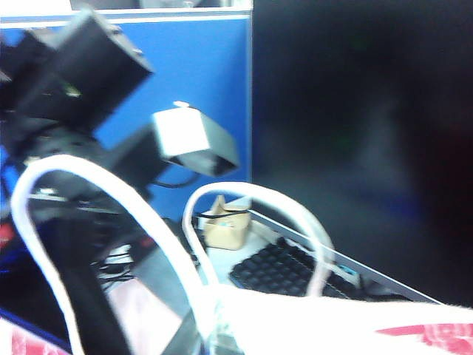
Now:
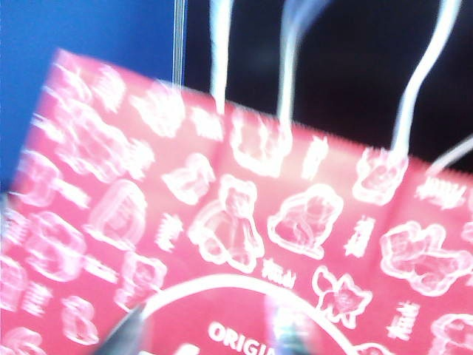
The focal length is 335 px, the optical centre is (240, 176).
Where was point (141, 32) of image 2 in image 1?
[227, 116]
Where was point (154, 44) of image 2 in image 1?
[237, 122]
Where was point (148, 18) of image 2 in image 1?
[231, 106]
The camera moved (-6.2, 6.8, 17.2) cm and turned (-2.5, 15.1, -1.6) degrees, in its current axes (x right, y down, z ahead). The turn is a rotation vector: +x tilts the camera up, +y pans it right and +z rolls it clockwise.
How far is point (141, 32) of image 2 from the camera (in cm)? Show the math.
Match in image 1: (227, 116)
Lens distortion: small
Without the rotation = (227, 116) rotated by (2.5, -15.1, 1.6) degrees = (137, 96)
Shift in y = 96 - 32 = 64 px
Pixels from centre = 96 - 176 = -80 px
Depth = (focal length * move down - pixels from centre * move ahead) / shift = (335 * 6.8 - (-80) * 17.2) / 64 = (2278 - (-1376)) / 64 = 3654 / 64 = 57.1 cm
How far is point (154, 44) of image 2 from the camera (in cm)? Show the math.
Match in image 1: (237, 122)
Lens distortion: small
Without the rotation = (237, 122) rotated by (2.5, -15.1, 1.6) degrees = (148, 103)
Shift in y = 103 - 44 = 59 px
Pixels from centre = 103 - 176 = -73 px
Depth = (focal length * move down - pixels from centre * move ahead) / shift = (335 * 6.8 - (-73) * 17.2) / 59 = (2278 - (-1255.6)) / 59 = 3533.6 / 59 = 59.9 cm
